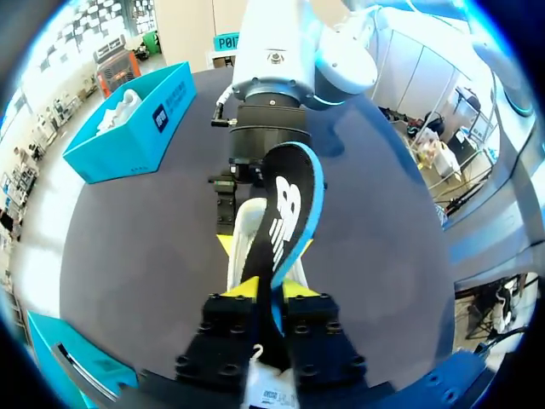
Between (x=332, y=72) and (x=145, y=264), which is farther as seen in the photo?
(x=145, y=264)

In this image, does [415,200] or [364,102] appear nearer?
[415,200]

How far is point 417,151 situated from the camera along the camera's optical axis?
59.03 inches

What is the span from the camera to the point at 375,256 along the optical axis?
25.4 centimetres

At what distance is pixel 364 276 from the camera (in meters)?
0.240

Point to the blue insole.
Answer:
(289,205)

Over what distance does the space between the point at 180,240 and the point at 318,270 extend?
22.0 centimetres

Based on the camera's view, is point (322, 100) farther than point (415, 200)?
No

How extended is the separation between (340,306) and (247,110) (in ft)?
0.899

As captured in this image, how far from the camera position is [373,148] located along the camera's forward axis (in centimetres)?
37.4

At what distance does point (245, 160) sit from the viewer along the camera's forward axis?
0.132 metres

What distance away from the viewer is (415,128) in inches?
62.77

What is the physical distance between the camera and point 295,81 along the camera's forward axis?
5.64 inches

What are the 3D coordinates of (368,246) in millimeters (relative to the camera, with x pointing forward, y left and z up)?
(263, -161, -63)

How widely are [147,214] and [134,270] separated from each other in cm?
10.9

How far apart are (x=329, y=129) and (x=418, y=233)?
31.4 centimetres

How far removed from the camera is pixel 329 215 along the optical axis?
289 millimetres

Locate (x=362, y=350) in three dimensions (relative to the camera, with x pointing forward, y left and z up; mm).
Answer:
(183, -138, -215)
